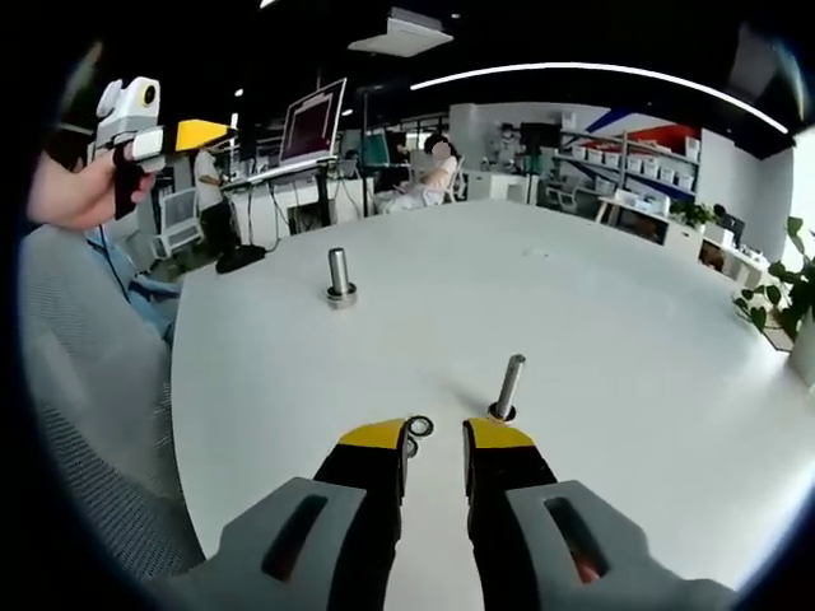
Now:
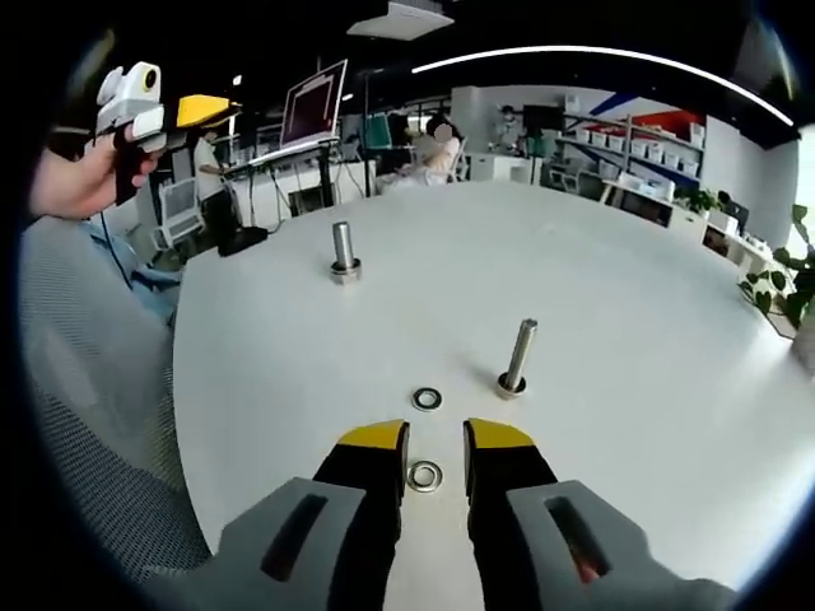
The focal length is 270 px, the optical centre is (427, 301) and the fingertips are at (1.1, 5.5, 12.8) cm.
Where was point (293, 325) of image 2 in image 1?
[289, 349]
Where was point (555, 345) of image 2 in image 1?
[546, 373]
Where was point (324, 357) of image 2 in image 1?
[318, 382]
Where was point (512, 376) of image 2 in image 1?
[502, 407]
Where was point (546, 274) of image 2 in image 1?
[539, 300]
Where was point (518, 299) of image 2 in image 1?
[510, 327]
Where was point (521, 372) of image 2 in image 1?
[511, 402]
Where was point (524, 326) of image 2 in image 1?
[512, 362]
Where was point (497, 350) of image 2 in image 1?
[487, 379]
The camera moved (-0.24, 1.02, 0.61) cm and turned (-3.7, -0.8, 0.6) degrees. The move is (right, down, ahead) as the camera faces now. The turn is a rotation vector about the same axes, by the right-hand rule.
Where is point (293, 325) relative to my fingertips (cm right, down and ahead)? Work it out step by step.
Same point in image 1: (289, 349)
Lens distortion: small
With the camera's turn undone = (289, 349) rotated by (3.7, 0.8, -0.6) degrees = (295, 332)
Parallax in y = 332 − 325 = 7 px, too small to triangulate
Depth by eye ≈ 22.5 cm
Right of the camera ≈ -12.3 cm
Down from the camera ≈ 2.2 cm
From the fingertips = (right, down, depth) − fingertips = (-12.3, 2.2, 22.5) − (1.1, 5.5, 12.8) = (-13.4, -3.3, 9.7) cm
Between the fingers? no
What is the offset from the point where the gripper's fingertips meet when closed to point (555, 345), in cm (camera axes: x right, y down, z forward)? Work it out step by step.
Same point in image 1: (546, 373)
Lens distortion: small
With the camera's turn undone = (546, 373) rotated by (3.7, 0.8, -0.6) degrees = (549, 354)
Parallax in y = 354 − 345 = 9 px, too small to triangulate
Depth by eye ≈ 20.1 cm
Right of the camera ≈ 10.5 cm
Down from the camera ≈ 3.6 cm
From the fingertips = (right, down, depth) − fingertips = (10.5, 3.6, 20.1) − (1.1, 5.5, 12.8) = (9.4, -1.9, 7.3) cm
Between the fingers? no
